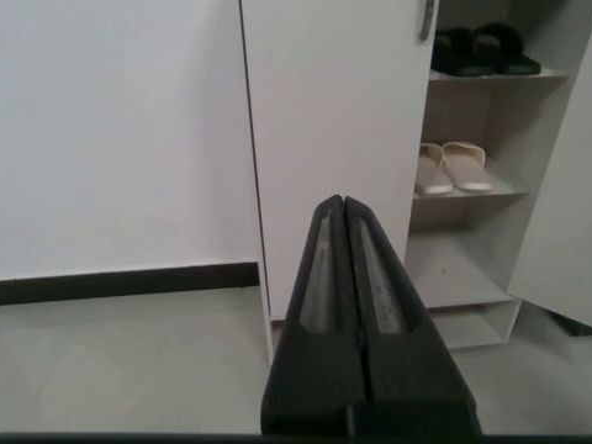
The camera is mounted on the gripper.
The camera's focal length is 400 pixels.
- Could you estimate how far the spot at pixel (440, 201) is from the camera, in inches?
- 36.3 in
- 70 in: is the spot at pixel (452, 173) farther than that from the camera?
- no
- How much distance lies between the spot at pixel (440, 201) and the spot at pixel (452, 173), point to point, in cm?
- 20.3 cm
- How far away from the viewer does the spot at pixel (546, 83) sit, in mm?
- 645 mm
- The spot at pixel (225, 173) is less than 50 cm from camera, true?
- no
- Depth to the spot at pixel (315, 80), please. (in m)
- 0.572 m
